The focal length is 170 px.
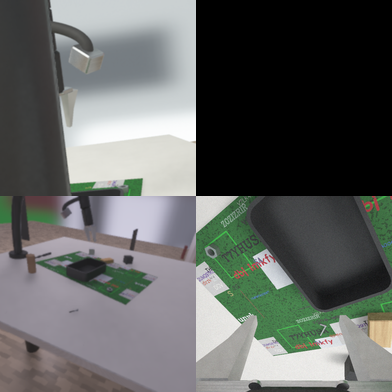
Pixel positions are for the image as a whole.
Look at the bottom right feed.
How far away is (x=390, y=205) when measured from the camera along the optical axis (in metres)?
0.183

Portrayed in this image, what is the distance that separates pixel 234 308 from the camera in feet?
1.164

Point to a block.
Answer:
(380, 328)

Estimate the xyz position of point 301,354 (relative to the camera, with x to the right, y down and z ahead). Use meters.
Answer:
(0.018, 0.148, 0.406)

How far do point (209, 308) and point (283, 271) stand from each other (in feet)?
0.712

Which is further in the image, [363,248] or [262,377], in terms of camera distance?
[262,377]

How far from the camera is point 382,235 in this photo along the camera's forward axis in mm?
203

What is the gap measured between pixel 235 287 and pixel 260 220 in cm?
15.0

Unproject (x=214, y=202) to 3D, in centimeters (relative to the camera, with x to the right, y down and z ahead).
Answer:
(-10.8, -12.5, 22.6)

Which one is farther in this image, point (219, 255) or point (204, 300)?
point (204, 300)

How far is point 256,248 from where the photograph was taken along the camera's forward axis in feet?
0.833

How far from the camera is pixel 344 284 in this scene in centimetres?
25.3

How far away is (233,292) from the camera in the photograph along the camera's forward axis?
12.81 inches

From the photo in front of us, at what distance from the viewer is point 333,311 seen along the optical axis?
296 millimetres

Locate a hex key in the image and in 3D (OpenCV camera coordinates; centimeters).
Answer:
(323,328), at (5.7, 6.8, 32.5)

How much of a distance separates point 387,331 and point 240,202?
0.287 metres

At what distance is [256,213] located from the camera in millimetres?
200

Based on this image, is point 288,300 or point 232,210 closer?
point 232,210

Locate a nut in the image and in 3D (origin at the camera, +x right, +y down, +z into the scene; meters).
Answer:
(211, 252), at (-0.136, -0.068, 0.272)

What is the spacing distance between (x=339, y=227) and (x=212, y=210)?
17.6 centimetres

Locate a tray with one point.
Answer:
[323, 246]
